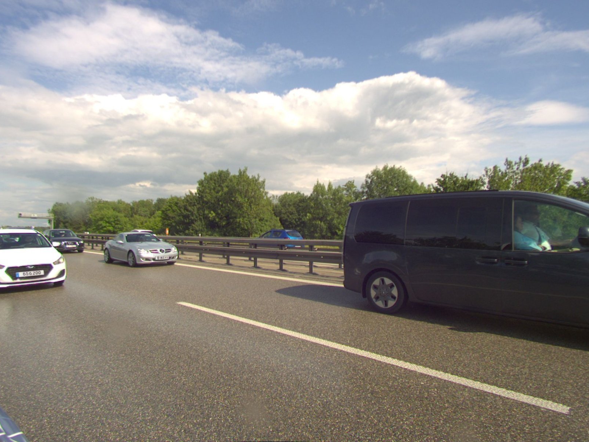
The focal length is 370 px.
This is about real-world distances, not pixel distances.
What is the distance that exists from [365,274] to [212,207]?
5721 cm

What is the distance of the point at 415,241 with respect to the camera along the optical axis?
6.06 meters

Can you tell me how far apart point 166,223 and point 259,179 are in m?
23.3

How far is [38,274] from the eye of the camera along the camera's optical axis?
8.80 m

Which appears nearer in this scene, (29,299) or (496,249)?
(496,249)

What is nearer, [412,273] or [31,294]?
[412,273]

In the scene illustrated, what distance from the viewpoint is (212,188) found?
61.0 m

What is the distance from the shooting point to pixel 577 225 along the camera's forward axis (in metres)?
4.58

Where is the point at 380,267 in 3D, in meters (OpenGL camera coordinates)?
(1.43, -0.75, -6.22)

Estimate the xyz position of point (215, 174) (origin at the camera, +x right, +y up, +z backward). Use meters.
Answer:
(-14.06, 8.04, -64.06)

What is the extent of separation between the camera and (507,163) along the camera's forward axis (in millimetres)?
32001

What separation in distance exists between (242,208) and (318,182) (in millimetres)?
18858

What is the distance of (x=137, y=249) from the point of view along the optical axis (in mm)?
13547

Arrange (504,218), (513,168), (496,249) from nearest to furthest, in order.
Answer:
(496,249)
(504,218)
(513,168)

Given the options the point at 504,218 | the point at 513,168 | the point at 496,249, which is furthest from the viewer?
the point at 513,168

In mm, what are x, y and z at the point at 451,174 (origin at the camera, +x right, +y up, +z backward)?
(14155, 4061, -33992)

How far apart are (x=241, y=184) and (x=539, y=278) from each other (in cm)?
5202

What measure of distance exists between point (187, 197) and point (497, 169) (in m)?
47.2

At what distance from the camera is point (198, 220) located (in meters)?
61.9

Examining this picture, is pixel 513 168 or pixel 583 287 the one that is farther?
pixel 513 168

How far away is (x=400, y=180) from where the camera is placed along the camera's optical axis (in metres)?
42.3

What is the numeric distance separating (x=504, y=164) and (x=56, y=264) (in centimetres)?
3350

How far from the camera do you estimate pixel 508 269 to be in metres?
4.99
